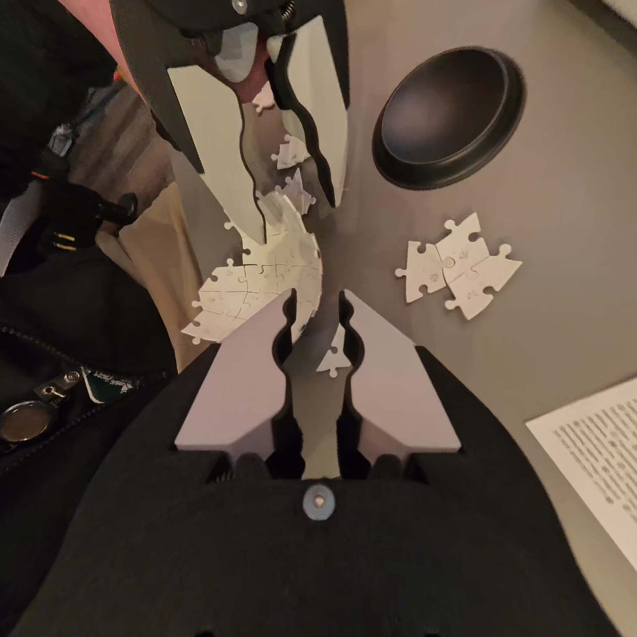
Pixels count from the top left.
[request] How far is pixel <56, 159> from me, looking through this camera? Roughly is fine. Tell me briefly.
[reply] Close to 2.29 m.
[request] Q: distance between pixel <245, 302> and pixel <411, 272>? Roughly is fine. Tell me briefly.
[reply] 0.13 m
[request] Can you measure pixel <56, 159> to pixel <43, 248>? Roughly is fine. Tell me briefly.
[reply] My estimate is 2.88 m.
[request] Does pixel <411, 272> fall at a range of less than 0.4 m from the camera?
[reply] Yep
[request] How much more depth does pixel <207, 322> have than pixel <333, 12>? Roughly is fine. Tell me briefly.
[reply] 0.08 m.
